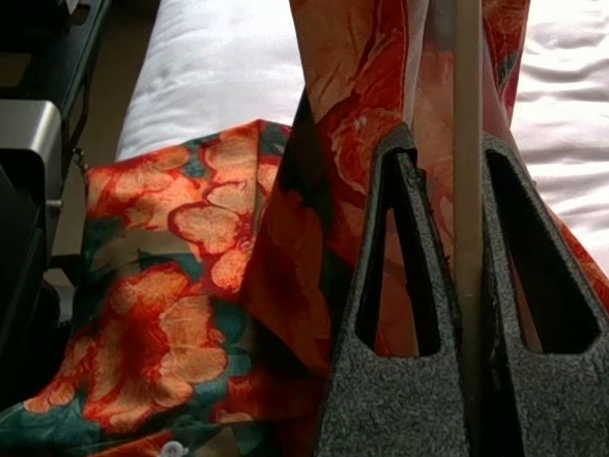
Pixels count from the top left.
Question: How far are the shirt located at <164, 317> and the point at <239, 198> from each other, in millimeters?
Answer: Approx. 103 millimeters.

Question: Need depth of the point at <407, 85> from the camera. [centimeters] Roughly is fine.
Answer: Approx. 15 centimeters.

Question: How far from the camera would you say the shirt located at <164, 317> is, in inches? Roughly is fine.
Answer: Approx. 16 inches.

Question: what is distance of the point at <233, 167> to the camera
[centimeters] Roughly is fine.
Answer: Approx. 50 centimeters.

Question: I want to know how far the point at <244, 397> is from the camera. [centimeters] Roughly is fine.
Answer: Approx. 39 centimeters.

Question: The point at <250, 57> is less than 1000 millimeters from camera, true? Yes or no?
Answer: Yes.

